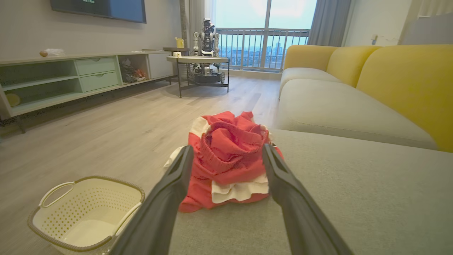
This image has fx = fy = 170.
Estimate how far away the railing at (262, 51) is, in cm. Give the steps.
True size ≈ 86.2 cm
Endpoints: (262, 29), (262, 70)
Size in the image = 70 − 29 = 41 px
Depth = focal length × true size / size in the image = 170 × 86.2 / 41 = 357.4 cm
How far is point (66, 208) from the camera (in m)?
0.593
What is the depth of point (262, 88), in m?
2.916
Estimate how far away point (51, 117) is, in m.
1.550
